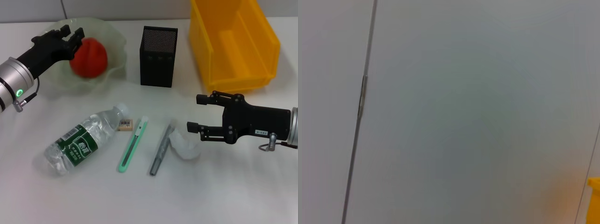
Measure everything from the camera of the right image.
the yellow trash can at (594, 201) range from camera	0.401 m.
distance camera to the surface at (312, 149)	0.289 m.
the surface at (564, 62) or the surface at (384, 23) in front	The surface at (384, 23).
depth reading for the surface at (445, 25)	0.325 m.
